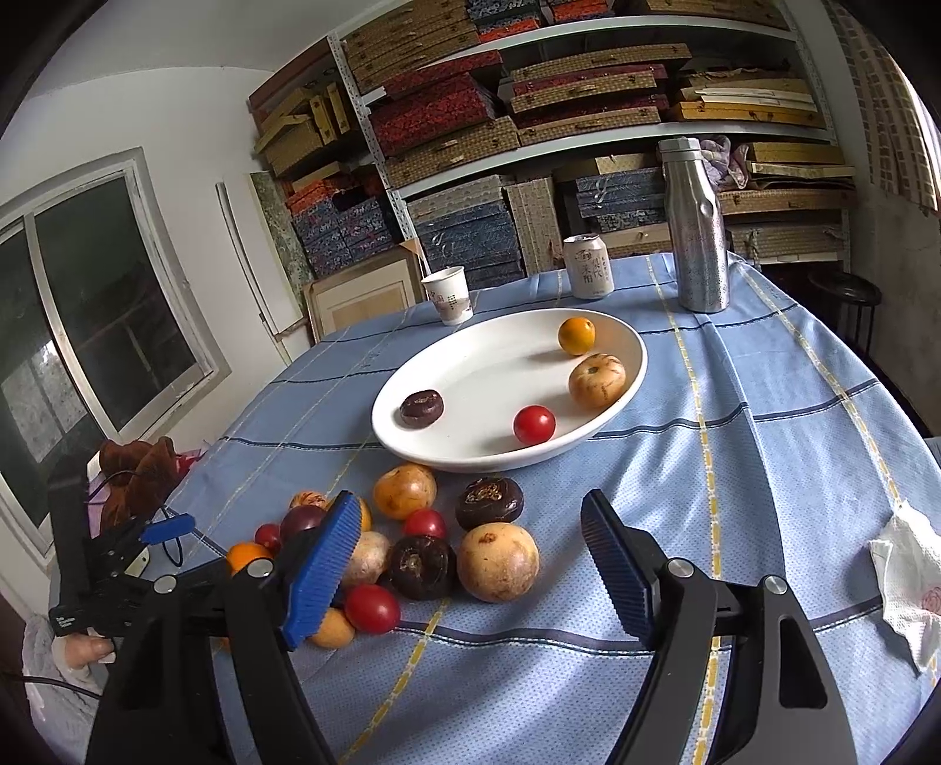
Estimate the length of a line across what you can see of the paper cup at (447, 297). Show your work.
Real size: about 5.9 cm
Edge pixels: (433, 303), (467, 290)
Apparent size = sqrt((467 - 433)^2 + (303 - 290)^2) = 36 px
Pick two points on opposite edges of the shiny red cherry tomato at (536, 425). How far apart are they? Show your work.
Real size: about 3.0 cm
Edge pixels: (513, 425), (555, 425)
Apparent size = 555 - 513 = 42 px
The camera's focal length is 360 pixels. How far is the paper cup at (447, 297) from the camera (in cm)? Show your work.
Depth = focal length * real size / apparent size = 360 * 5.9 / 36 = 59.0 cm
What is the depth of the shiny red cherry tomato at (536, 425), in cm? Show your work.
Depth = focal length * real size / apparent size = 360 * 3.0 / 42 = 25.7 cm
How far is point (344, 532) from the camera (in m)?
0.102
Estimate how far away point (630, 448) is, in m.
0.242
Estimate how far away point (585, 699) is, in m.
0.114
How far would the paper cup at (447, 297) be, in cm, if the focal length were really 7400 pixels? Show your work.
Depth = focal length * real size / apparent size = 7400 * 5.9 / 36 = 1212.8 cm
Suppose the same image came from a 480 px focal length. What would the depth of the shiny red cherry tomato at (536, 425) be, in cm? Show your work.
Depth = focal length * real size / apparent size = 480 * 3.0 / 42 = 34.3 cm
